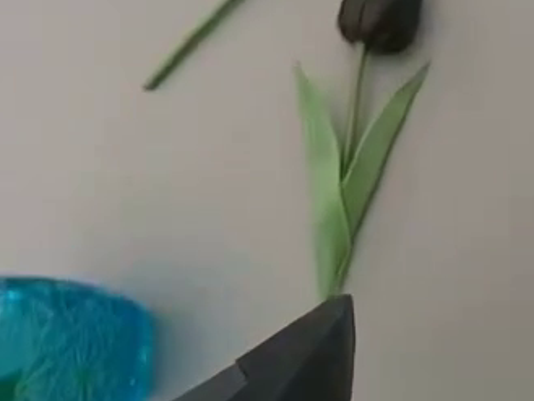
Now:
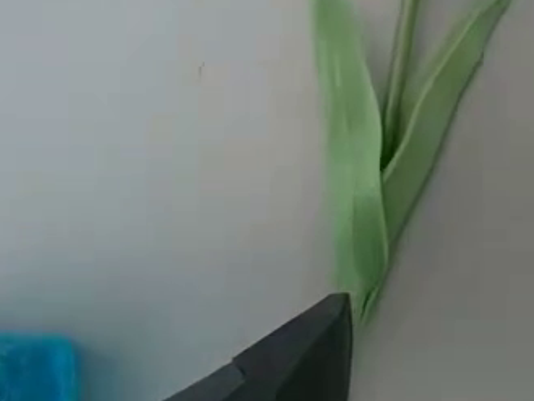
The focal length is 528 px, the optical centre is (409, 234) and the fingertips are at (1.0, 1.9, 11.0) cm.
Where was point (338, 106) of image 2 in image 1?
[312, 149]
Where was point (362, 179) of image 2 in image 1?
[328, 187]
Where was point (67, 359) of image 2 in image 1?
[145, 311]
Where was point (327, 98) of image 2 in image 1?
[306, 143]
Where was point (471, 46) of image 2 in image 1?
[396, 109]
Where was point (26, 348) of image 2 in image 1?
[117, 300]
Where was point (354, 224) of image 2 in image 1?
[325, 213]
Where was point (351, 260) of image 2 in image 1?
[324, 237]
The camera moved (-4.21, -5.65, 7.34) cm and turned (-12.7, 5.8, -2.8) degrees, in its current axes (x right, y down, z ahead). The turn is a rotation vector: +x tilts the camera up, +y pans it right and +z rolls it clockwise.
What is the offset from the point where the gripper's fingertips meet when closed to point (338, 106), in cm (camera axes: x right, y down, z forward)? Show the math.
Match in image 1: (312, 149)
Lens distortion: small
Without the rotation = (312, 149) rotated by (12.7, -5.8, 2.8) degrees = (255, 12)
Parallax in y = 12 - 106 = -94 px
Pixels from centre = 12 - 234 = -222 px
Depth = (focal length * move down - pixels from centre * move ahead) / parallax = (528 * (-5.65) - (-222) * 7.34) / (-94) = (-2983.2 - (-1629.48)) / (-94) = -1353.72 / (-94) = 14.4 cm
Right of the camera = (x - centre x) * depth / focal length = (338 - 409) * 14.4 / 528 = -1.9 cm
Down from the camera = (y - centre y) * depth / focal length = (106 - 234) * 14.4 / 528 = -3.5 cm
Offset = (right, down, depth) - fingertips = (-1.9, -3.5, 14.4) - (1.0, 1.9, 11.0) = (-2.9, -5.4, 3.4) cm
If I closed now, would that point be between the fingertips? no
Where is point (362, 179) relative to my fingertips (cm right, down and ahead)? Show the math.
Match in image 1: (328, 187)
Lens distortion: small
Without the rotation = (328, 187) rotated by (12.7, -5.8, 2.8) degrees = (272, 57)
Parallax in y = 57 - 179 = -122 px
Pixels from centre = 57 - 234 = -177 px
Depth = (focal length * move down - pixels from centre * move ahead) / parallax = (528 * (-5.65) - (-177) * 7.34) / (-122) = (-2983.2 - (-1299.18)) / (-122) = -1684.02 / (-122) = 13.8 cm
Right of the camera = (x - centre x) * depth / focal length = (362 - 409) * 13.8 / 528 = -1.2 cm
Down from the camera = (y - centre y) * depth / focal length = (179 - 234) * 13.8 / 528 = -1.4 cm
Offset = (right, down, depth) - fingertips = (-1.2, -1.4, 13.8) - (1.0, 1.9, 11.0) = (-2.2, -3.3, 2.8) cm
If I closed now, would that point be between the fingertips? no
